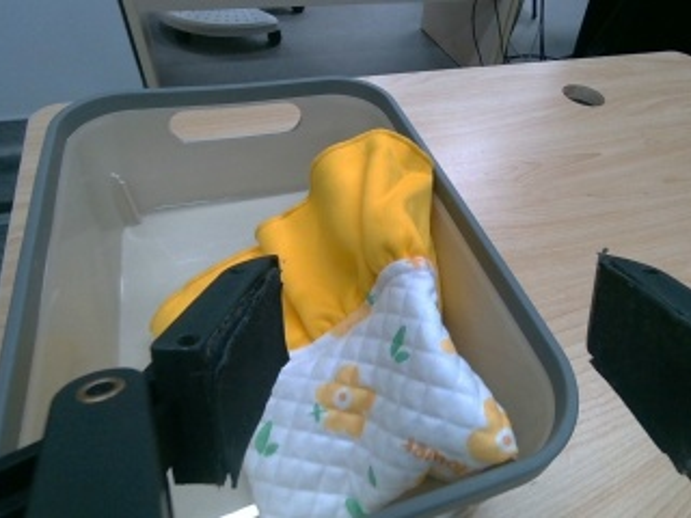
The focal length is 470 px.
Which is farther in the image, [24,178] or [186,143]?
[24,178]

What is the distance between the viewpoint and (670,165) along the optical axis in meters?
0.423

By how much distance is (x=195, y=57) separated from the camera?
67.02 inches

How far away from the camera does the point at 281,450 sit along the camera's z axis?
0.208m

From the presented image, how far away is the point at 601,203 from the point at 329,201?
26.8 cm

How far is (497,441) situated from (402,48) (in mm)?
1937

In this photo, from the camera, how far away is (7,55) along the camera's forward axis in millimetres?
1248

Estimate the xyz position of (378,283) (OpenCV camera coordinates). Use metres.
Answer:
(0.016, 0.011, 0.210)

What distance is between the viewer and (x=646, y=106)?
0.499 meters

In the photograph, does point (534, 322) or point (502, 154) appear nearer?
point (534, 322)

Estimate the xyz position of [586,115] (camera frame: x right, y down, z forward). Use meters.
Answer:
(0.259, -0.155, 0.480)

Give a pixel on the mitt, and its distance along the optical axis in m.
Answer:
(385, 367), 0.197 m

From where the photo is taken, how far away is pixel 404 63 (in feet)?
5.843

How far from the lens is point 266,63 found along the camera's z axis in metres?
1.704

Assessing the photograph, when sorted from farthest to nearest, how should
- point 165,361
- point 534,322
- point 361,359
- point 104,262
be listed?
point 104,262
point 361,359
point 534,322
point 165,361

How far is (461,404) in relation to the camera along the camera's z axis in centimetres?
17.1

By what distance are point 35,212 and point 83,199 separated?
0.186 ft

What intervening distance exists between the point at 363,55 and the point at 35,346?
5.969 feet
